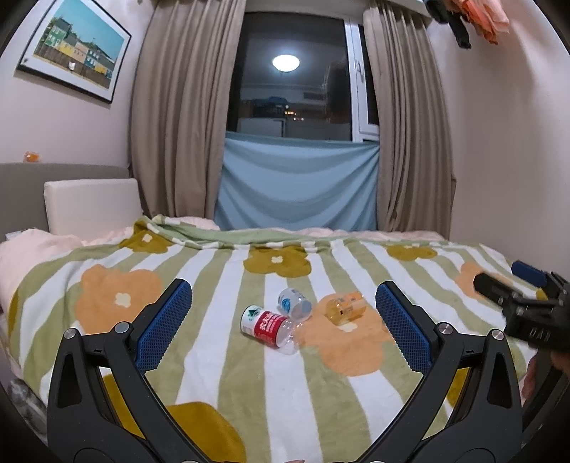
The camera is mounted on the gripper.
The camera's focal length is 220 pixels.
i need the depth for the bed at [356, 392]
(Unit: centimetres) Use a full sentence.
The bed at [356, 392] appears at a camera distance of 25.5 centimetres.
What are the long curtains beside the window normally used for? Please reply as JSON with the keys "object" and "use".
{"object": "curtains", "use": "covering a window to block light and give privacy"}
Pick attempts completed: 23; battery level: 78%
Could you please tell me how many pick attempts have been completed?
23 pick attempts have been completed.
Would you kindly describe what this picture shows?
A two-fingered gripper faces a bed with a striped and spotted sheet, on which a few small containers lie, with tall curtains and a dark window behind.
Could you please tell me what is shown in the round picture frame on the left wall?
The frame is rectangular; it shows buildings.
